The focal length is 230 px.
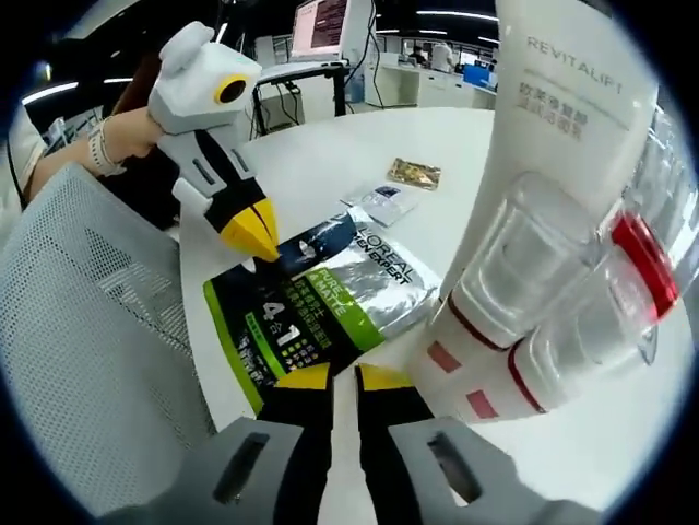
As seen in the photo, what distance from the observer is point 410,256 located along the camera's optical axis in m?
0.180

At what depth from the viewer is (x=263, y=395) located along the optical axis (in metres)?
0.118

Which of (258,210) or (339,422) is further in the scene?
(258,210)

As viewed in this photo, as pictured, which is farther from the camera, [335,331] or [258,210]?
[258,210]

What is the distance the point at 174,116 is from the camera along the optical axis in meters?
0.097

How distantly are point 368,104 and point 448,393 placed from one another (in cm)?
379.0

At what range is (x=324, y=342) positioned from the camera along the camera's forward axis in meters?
0.139

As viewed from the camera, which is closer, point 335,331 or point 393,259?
point 335,331

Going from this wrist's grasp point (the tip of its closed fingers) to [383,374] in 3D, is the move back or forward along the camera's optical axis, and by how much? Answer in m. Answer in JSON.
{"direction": "back", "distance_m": 0.028}

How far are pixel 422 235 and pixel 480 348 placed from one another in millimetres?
146

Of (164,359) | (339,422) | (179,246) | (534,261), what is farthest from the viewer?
(179,246)

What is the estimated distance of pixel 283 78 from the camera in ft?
1.203

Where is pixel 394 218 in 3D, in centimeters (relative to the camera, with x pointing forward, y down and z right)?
(21.1, -4.3, 4.6)

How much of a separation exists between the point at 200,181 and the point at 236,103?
0.070 m

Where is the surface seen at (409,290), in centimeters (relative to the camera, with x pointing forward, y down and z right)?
(16.0, 1.9, 4.5)

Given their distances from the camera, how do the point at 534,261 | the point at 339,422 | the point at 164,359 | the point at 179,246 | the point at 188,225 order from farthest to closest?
1. the point at 188,225
2. the point at 179,246
3. the point at 164,359
4. the point at 339,422
5. the point at 534,261

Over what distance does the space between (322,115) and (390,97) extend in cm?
180.8

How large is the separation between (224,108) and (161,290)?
170 millimetres

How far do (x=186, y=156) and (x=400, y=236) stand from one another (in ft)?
0.602

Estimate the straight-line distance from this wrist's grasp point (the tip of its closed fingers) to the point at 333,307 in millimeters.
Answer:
41

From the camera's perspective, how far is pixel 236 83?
0.111 metres

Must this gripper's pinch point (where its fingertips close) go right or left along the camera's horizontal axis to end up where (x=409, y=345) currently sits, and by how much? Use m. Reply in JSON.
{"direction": "right", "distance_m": 0.029}

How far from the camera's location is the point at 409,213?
21.6 cm

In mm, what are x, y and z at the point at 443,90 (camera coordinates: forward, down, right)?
(1861, -1924, 1087)

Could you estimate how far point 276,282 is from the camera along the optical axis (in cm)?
16.8

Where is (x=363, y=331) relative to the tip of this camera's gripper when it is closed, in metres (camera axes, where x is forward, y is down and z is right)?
(0.015, -0.012, 0.000)

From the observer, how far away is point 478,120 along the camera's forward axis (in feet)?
1.643
